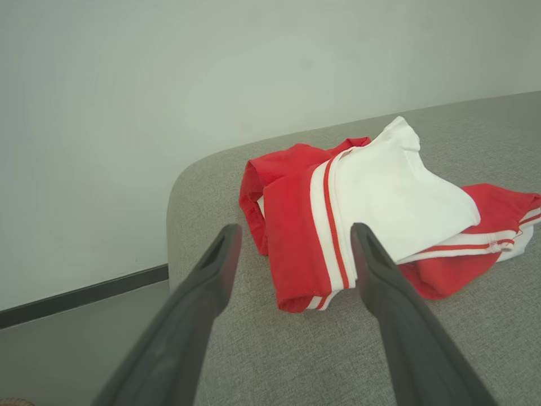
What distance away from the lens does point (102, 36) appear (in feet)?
1.392

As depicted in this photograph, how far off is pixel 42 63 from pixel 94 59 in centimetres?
6.8

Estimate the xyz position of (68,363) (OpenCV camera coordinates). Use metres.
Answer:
(-0.389, 0.310, 0.543)

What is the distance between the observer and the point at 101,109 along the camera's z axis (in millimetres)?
476

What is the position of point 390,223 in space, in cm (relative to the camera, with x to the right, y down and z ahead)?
(7.6, 1.2, 16.6)

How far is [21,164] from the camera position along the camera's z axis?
0.496 m

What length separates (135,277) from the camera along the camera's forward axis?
26.69 inches

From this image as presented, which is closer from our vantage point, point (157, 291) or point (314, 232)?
point (314, 232)

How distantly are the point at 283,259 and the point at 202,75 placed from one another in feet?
1.342

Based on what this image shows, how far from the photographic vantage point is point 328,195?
17.3 cm

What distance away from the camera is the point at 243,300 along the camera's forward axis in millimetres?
221

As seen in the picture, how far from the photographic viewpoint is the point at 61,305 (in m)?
0.649

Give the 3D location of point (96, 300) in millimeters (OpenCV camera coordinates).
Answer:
(-396, 222, 658)

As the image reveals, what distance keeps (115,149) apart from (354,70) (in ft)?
1.479

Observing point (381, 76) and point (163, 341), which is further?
point (381, 76)

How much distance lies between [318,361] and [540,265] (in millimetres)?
197

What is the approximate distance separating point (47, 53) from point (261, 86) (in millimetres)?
305

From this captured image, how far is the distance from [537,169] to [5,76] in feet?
2.330

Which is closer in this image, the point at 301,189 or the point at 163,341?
the point at 163,341

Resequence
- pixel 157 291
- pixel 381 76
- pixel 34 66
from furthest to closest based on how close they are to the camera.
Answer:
pixel 157 291 > pixel 381 76 > pixel 34 66

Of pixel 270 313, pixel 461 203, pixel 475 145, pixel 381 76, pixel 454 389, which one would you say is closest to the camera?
pixel 454 389

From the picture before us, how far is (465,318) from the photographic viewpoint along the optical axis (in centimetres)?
17.0

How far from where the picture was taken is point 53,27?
1.334 feet
